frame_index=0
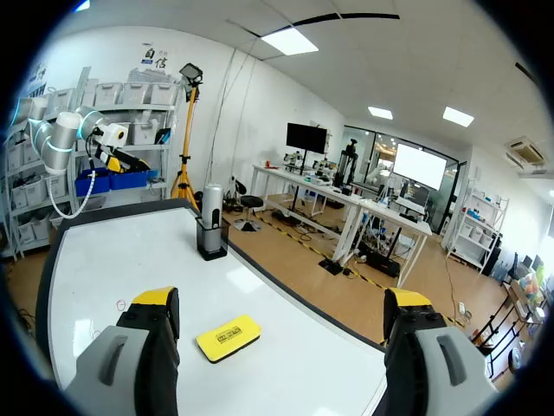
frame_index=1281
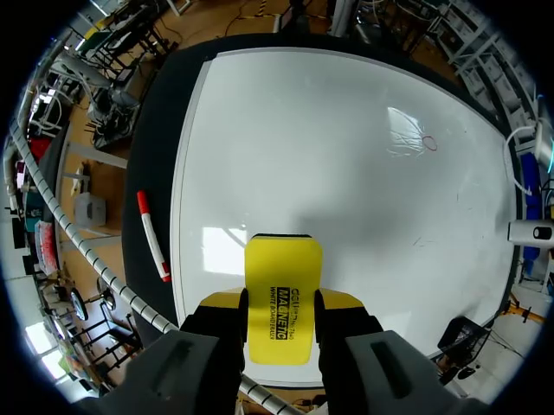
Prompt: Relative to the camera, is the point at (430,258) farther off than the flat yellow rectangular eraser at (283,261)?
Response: yes

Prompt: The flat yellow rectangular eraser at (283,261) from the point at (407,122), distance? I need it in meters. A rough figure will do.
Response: ~0.3 m

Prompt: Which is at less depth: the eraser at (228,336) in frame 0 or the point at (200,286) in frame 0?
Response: the eraser at (228,336) in frame 0

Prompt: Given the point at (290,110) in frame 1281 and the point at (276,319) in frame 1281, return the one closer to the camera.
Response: the point at (276,319) in frame 1281

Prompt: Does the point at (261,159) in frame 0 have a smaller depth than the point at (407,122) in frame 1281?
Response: no

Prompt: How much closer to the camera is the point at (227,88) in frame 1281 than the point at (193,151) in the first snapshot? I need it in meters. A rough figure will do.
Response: 2.1 m

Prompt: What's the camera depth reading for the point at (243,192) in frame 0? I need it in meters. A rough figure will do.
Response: ~2.1 m

